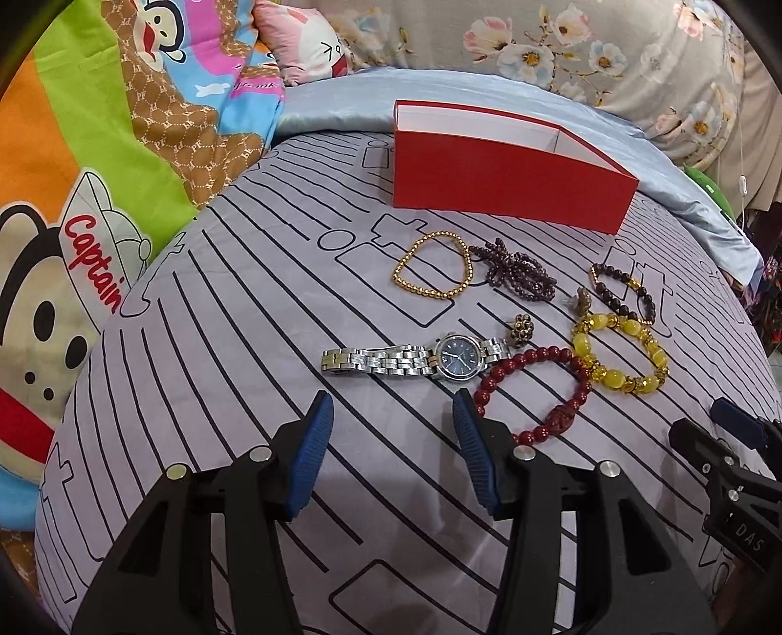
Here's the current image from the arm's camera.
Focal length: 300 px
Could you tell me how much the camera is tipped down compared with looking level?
Around 51°.
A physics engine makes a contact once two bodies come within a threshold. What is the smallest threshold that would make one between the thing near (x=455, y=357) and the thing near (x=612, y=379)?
Around 44 mm.
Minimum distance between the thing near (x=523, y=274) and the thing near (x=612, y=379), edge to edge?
Around 24 mm.
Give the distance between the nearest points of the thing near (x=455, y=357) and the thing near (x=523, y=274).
Around 44 mm.
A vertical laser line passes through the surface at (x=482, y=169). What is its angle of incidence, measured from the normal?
Around 88°.
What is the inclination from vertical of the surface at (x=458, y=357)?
Around 82°.
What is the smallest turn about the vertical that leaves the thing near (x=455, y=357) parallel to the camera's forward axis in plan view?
Around 89°.
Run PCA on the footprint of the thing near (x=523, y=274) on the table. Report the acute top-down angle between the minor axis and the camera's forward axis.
Around 37°.
